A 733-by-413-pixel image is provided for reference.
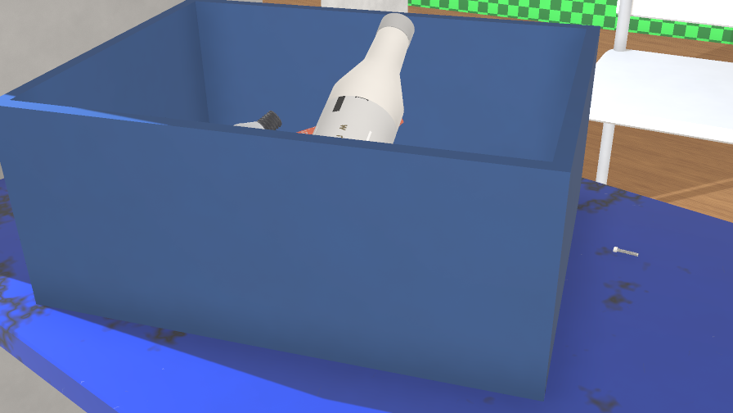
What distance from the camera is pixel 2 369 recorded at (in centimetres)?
91.9

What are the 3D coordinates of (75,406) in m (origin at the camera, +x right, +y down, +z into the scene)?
(-0.363, 0.250, 1.018)

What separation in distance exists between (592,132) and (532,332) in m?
2.275

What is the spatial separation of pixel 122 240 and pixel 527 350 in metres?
0.296

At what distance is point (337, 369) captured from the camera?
0.576 meters

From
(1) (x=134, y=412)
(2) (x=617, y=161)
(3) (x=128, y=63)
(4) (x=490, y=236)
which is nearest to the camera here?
(4) (x=490, y=236)

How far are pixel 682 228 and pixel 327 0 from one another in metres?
1.429

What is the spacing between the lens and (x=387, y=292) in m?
0.540

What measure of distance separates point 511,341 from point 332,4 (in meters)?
1.600

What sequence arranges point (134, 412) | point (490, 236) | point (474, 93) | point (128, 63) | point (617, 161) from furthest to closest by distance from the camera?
point (617, 161), point (474, 93), point (128, 63), point (134, 412), point (490, 236)

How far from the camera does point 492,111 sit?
76.7 centimetres

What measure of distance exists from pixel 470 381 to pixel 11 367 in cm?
60.7

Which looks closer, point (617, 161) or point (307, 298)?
point (307, 298)

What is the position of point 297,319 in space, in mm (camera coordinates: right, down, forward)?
(-49, 79, 575)

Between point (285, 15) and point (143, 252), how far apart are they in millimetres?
304

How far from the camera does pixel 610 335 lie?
60.5 centimetres

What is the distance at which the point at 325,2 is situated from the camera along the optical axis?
6.626 ft

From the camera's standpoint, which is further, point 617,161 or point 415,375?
point 617,161

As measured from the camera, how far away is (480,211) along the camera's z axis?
19.34 inches

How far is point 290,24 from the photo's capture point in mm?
789

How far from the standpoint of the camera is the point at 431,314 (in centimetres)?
53.8

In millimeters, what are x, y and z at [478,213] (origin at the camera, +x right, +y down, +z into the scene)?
(68, 4, 492)
